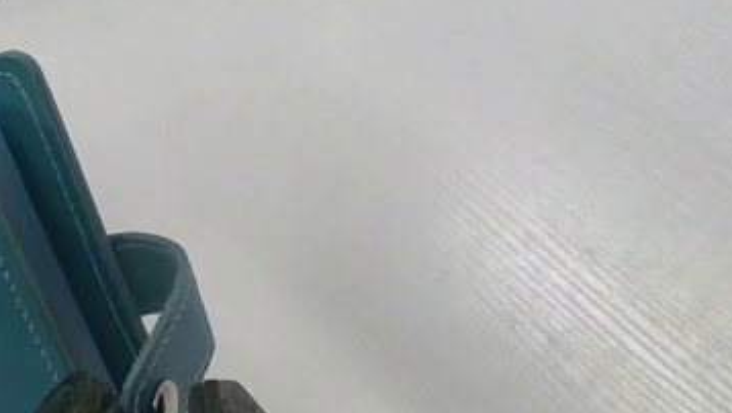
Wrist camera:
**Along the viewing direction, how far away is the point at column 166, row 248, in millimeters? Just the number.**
167

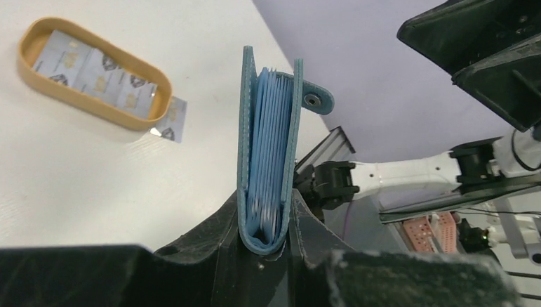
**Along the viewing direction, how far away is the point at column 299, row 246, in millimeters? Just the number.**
76

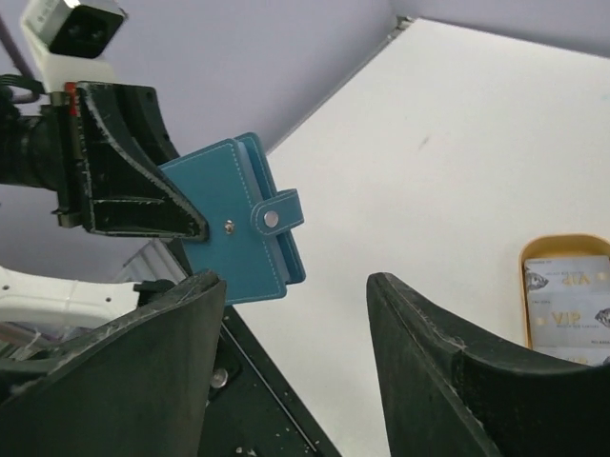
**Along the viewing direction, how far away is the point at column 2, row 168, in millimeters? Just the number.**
306

